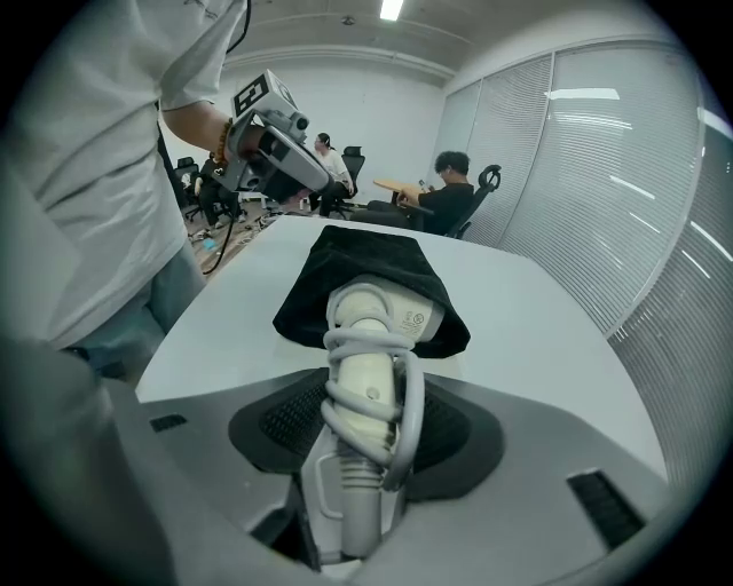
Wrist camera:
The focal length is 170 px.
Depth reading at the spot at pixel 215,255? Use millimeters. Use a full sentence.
The spot at pixel 215,255 sits 1432 millimetres from the camera.
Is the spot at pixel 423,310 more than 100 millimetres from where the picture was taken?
Yep.
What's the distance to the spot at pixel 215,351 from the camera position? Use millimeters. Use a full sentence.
In this image, the depth of the spot at pixel 215,351 is roughly 157 millimetres.
